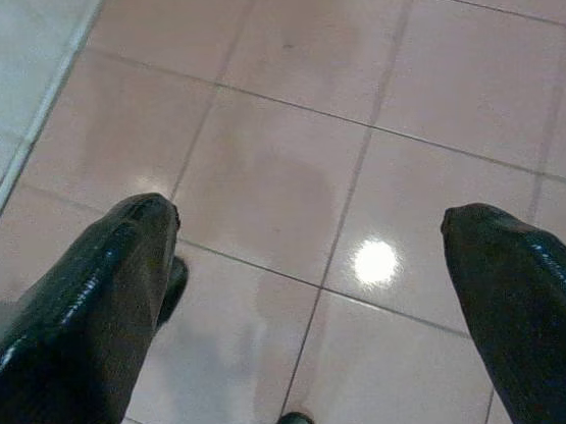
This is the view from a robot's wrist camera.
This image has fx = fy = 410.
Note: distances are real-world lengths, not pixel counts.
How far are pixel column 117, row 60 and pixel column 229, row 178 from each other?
Estimated: 0.318 m.
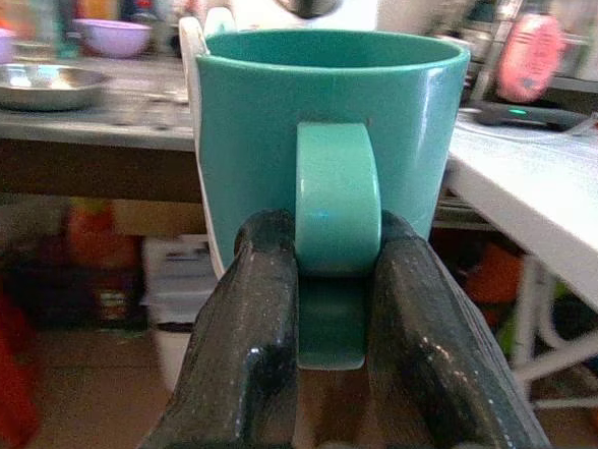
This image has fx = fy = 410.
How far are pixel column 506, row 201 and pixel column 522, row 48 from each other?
Estimated: 0.486 m.
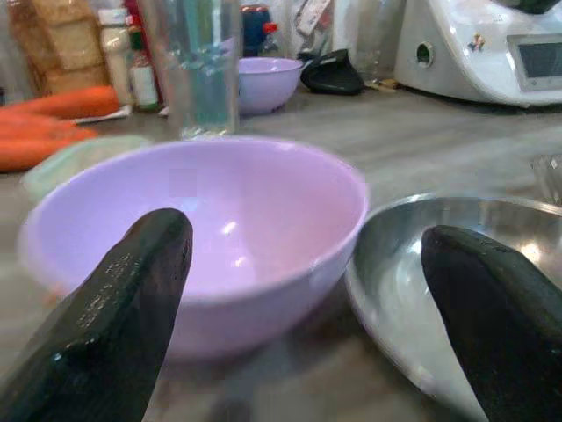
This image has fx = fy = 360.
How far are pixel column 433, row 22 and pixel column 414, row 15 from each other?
Estimated: 0.057 m.
